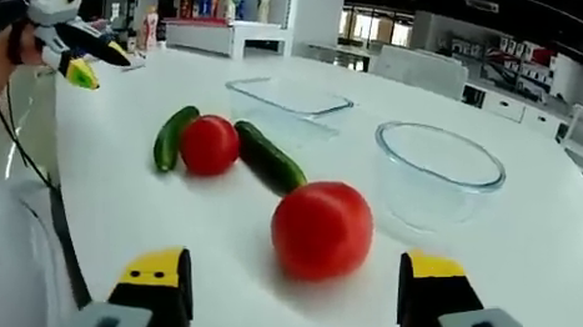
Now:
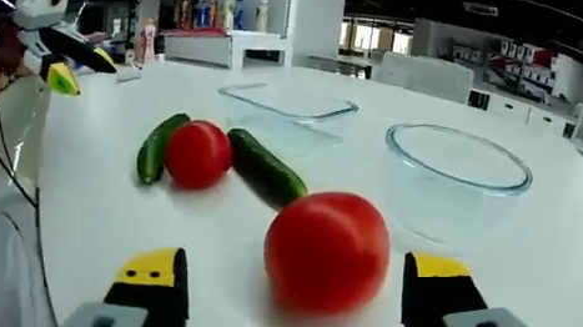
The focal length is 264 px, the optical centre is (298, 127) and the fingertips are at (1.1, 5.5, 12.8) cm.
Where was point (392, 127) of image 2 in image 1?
[382, 126]
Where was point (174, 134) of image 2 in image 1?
[186, 127]
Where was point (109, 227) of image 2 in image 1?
[131, 212]
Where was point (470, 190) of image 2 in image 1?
[449, 186]
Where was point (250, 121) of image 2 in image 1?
[254, 114]
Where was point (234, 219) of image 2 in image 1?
[242, 203]
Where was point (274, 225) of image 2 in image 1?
[278, 209]
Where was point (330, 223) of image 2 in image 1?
[327, 209]
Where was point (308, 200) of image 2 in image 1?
[308, 188]
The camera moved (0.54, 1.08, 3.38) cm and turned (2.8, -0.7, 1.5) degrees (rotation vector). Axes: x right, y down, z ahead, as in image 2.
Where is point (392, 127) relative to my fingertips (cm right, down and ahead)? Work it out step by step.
In image 1: (382, 126)
Lens distortion: too large to triangulate
Depth by eye: about 28.3 cm
Right of the camera: about 10.6 cm
Down from the camera: about 0.0 cm
Offset = (right, down, depth) - fingertips = (10.6, 0.0, 28.3) - (1.1, 5.5, 12.8) = (9.5, -5.5, 15.5) cm
Would the fingertips close on that exact spot? no
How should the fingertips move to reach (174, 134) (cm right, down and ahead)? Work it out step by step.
In image 1: (186, 127)
Lens distortion: too large to triangulate
Depth by eye: about 24.2 cm
Right of the camera: about -12.4 cm
Down from the camera: about 0.7 cm
Offset = (right, down, depth) - fingertips = (-12.4, 0.7, 24.2) - (1.1, 5.5, 12.8) = (-13.5, -4.8, 11.4) cm
Would the fingertips close on that exact spot? no
